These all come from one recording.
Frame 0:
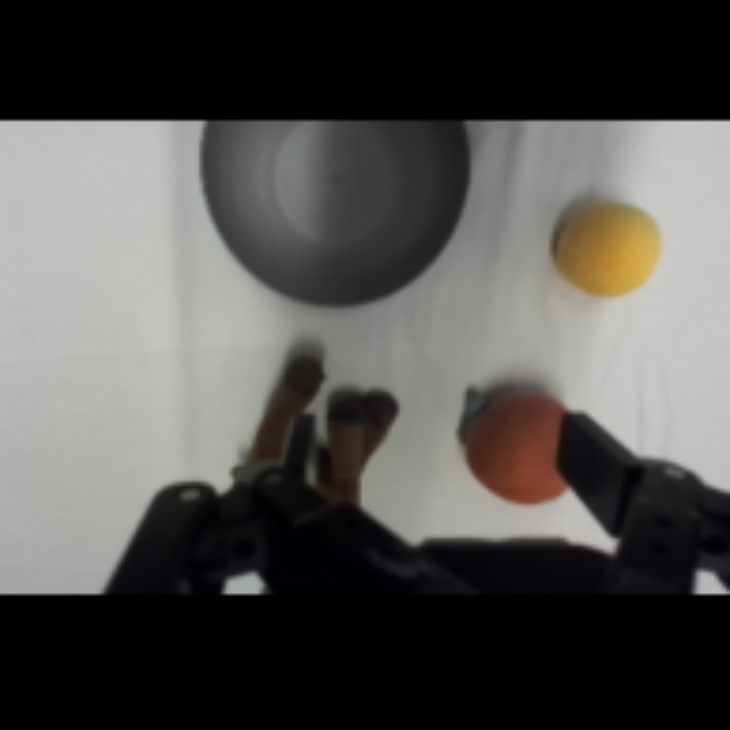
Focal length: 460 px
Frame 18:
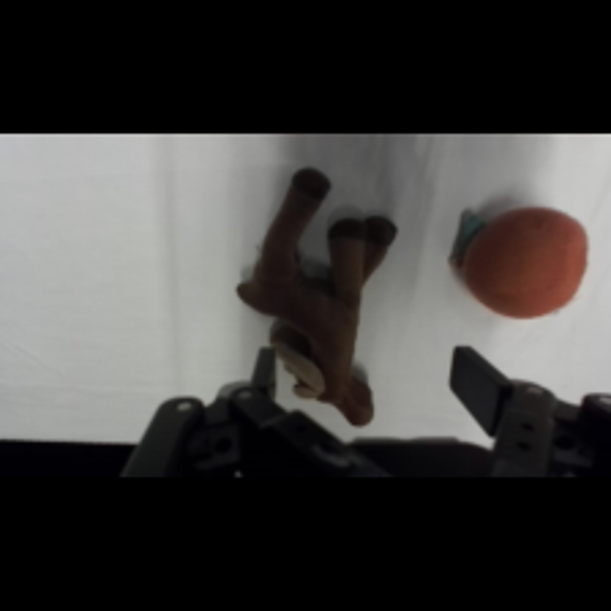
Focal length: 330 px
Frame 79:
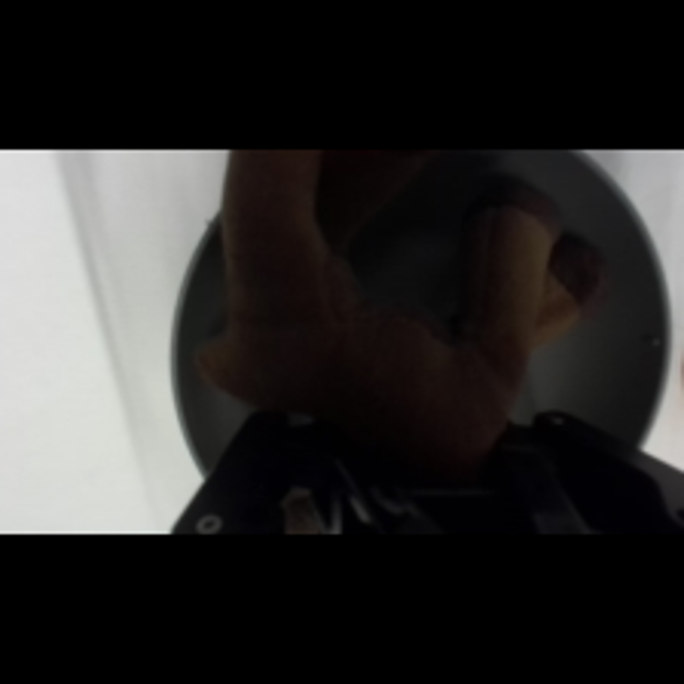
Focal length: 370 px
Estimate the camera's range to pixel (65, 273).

18cm

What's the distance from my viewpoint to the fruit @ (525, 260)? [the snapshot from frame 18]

25cm

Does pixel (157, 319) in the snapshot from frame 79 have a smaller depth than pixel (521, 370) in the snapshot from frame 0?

Yes

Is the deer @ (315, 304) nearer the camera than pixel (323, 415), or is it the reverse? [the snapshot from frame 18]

The deer @ (315, 304)

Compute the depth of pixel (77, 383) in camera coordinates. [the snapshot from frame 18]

37cm

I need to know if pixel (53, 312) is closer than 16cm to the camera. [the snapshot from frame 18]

No

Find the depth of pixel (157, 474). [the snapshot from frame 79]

20cm

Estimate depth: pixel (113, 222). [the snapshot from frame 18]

31cm

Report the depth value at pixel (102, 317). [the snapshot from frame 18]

34cm

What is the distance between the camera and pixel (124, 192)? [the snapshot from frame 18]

30cm

